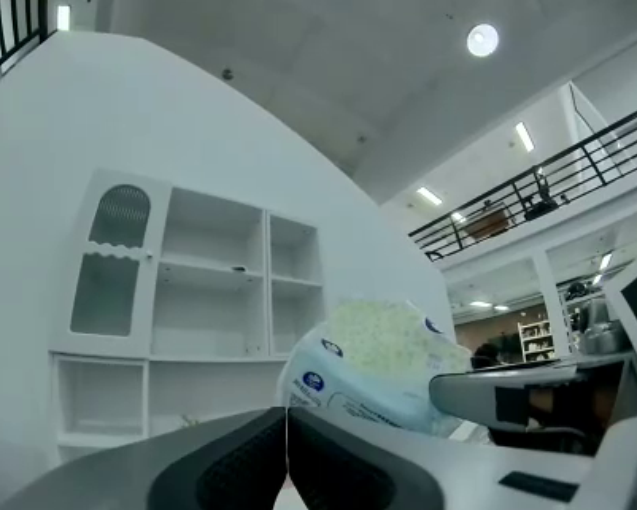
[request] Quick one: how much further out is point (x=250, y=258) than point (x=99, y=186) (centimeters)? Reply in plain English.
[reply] It's 42.7 cm deeper.
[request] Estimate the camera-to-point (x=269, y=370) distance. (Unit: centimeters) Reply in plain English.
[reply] Point (x=269, y=370) sits about 97.4 cm away.
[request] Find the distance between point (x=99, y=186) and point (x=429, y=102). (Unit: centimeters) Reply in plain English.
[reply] Roughly 481.1 cm in a straight line.
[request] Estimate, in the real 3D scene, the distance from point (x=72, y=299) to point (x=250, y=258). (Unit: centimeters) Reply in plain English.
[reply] 70.3 cm or so.
